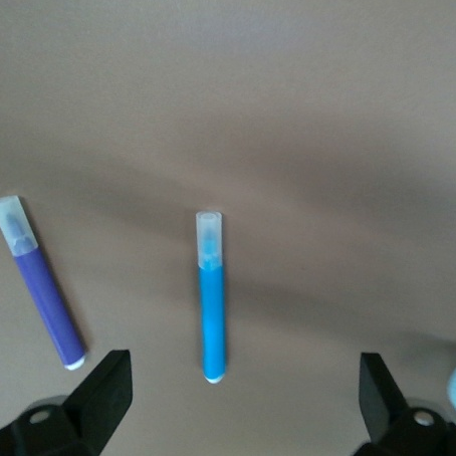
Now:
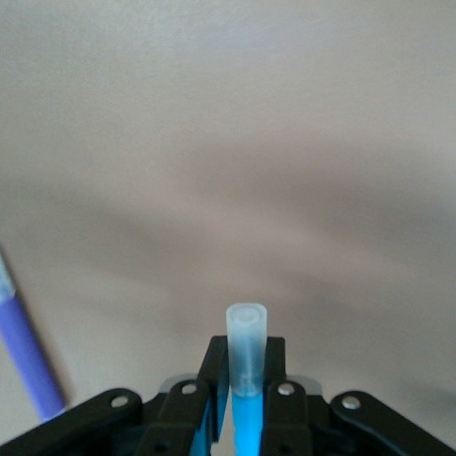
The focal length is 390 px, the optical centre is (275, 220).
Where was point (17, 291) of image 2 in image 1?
[40, 244]
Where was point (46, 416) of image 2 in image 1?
[68, 360]
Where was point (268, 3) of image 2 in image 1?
out of view
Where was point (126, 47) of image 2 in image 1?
[146, 11]
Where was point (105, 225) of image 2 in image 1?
[124, 182]
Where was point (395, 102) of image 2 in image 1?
[397, 69]
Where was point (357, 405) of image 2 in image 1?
on the gripper
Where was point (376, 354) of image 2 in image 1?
[371, 303]
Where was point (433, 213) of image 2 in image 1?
[428, 173]
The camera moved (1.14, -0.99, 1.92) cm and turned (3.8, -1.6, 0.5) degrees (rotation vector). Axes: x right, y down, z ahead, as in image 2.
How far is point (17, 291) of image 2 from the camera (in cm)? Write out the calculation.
Same point in image 1: (40, 244)
Lens distortion: small
With the camera's turn undone = (40, 244) rotated by (-3.8, 1.6, -0.5) degrees = (53, 271)
Disparity in x = 53 - 17 = 36 px
Pixels from centre = 53 - 275 = -222 px
Depth = (focal length * move right - pixels from centre * move ahead) / disparity = (390 * 1.14 - (-222) * 1.92) / 36 = (444.6 - (-426.24)) / 36 = 870.84 / 36 = 24.2 cm
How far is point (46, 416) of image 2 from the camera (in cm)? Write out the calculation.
Same point in image 1: (68, 360)
Lens distortion: small
With the camera's turn undone = (68, 360) rotated by (-3.8, 1.6, -0.5) degrees = (78, 389)
Disparity in x = 78 - 46 = 32 px
Pixels from centre = 78 - 275 = -197 px
Depth = (focal length * move right - pixels from centre * move ahead) / disparity = (390 * 1.14 - (-197) * 1.92) / 32 = (444.6 - (-378.24)) / 32 = 822.84 / 32 = 25.7 cm
